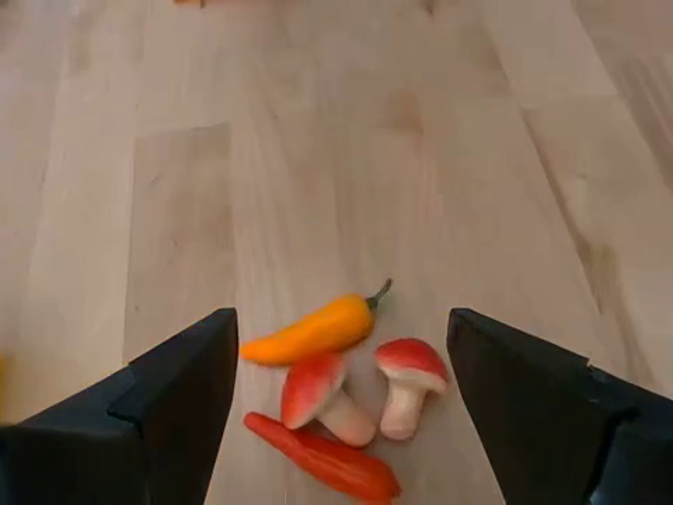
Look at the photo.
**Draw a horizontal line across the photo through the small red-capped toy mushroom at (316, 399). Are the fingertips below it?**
Nope.

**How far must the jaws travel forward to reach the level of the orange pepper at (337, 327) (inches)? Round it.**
2 inches from the fingertips.

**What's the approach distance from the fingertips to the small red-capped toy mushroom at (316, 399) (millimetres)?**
Roughly 25 millimetres.

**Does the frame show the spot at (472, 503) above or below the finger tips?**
The spot at (472, 503) appears below the finger tips in the frame.

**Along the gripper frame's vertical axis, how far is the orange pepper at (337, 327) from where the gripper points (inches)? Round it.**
Move the gripper 1 inch down.

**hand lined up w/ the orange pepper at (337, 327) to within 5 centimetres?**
yep

